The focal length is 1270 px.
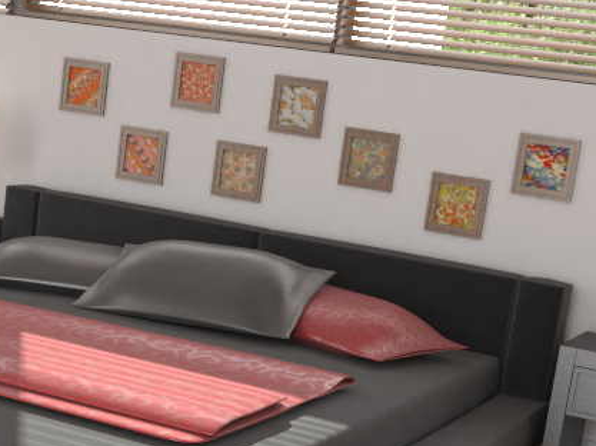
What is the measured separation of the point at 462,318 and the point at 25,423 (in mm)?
1949

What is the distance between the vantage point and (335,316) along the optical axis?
12.3 ft

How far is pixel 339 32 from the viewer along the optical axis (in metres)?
4.77

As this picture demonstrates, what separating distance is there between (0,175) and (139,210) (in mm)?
781

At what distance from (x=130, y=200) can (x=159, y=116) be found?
338mm

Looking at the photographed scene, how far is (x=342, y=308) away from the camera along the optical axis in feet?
12.5

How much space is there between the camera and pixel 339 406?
3.05m

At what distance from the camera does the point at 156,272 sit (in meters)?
3.89

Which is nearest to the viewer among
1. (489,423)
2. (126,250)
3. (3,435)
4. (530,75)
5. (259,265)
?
(3,435)

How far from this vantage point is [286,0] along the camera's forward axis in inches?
194

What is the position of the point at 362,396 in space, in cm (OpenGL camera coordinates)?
(16, -44, -319)

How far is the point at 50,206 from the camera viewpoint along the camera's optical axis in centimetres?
475

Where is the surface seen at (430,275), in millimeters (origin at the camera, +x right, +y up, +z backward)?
(436, -172, -4169)

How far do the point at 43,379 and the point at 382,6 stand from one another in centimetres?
244

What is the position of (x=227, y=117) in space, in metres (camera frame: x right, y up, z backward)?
(-0.26, 0.38, -4.66)

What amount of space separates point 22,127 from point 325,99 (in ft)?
4.22

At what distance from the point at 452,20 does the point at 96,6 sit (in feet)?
4.84

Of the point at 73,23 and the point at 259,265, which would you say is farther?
the point at 73,23

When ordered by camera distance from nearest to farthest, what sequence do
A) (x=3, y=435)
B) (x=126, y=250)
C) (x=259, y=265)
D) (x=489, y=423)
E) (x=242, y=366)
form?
(x=3, y=435), (x=242, y=366), (x=489, y=423), (x=259, y=265), (x=126, y=250)

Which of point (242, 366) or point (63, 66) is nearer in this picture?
point (242, 366)

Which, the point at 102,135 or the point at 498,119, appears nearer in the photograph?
the point at 498,119

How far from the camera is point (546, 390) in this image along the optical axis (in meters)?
4.04

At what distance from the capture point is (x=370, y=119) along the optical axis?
4440 millimetres
